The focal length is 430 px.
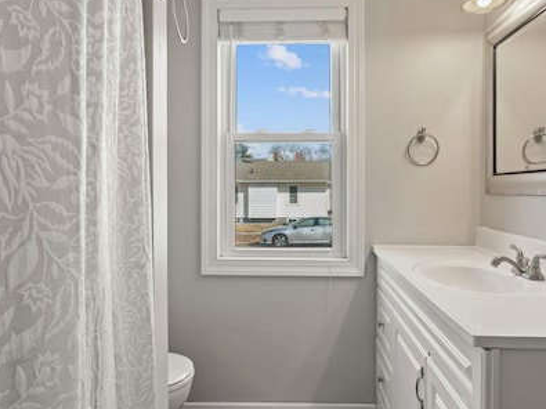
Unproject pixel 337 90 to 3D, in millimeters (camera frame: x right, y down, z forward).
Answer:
(357, -622, 2310)

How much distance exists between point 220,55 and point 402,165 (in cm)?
114

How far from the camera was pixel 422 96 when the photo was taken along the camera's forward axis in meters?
2.17

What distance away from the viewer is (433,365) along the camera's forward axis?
122 cm

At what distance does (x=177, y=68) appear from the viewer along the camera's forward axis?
2276mm

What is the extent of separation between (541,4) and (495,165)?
716 mm

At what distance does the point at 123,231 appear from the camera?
884mm

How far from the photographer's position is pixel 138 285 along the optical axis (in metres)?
0.92

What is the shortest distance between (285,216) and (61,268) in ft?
5.99

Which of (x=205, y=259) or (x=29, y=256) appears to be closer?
(x=29, y=256)

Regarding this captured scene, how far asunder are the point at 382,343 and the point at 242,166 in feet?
3.80

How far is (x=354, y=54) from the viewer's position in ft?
7.15

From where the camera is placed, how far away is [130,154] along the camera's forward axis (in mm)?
910

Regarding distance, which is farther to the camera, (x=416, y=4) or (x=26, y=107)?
(x=416, y=4)

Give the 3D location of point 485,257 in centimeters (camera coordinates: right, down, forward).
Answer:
(96, 24, 188)

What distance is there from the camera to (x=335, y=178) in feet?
7.57

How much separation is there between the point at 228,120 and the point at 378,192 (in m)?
0.89

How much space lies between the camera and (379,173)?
7.23 feet

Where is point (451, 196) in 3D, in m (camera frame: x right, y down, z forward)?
(0.93, -0.04, 2.17)

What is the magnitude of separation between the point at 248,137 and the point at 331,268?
83cm

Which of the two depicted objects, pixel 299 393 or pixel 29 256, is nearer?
pixel 29 256
